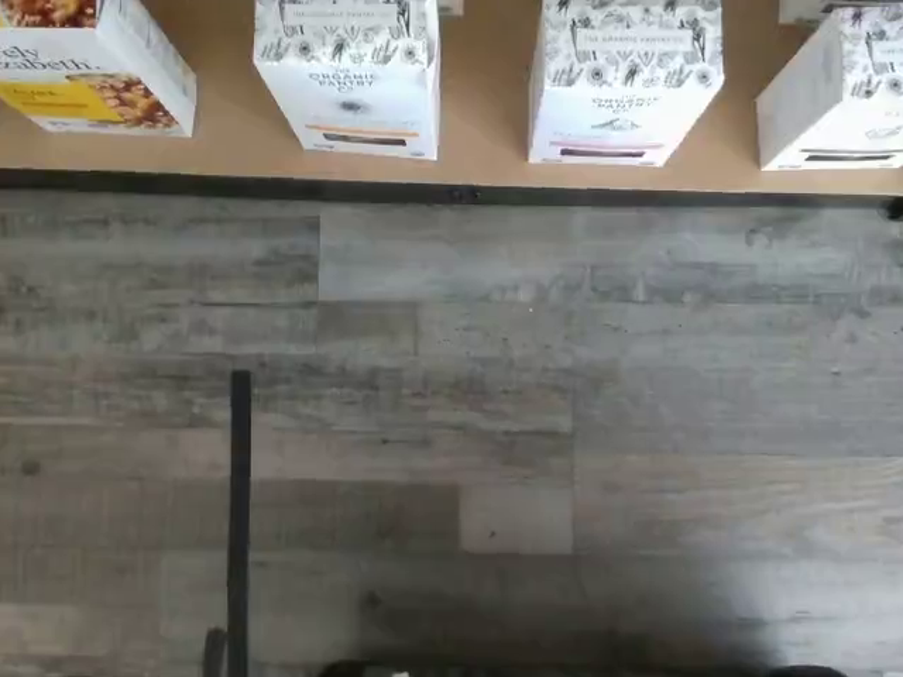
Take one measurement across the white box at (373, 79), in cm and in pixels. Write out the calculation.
True size ≈ 12.3 cm
Opposite edges: (264, 79), (438, 79)
Size in the image = 438 − 264 = 174 px
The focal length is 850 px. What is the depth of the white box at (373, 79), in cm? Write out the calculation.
Depth = focal length × true size ÷ size in the image = 850 × 12.3 ÷ 174 = 60.1 cm
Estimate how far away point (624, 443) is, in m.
0.804
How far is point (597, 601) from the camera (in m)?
0.791
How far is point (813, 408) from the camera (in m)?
0.807
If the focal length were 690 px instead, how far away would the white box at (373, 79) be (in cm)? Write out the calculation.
Depth = focal length × true size ÷ size in the image = 690 × 12.3 ÷ 174 = 48.8 cm
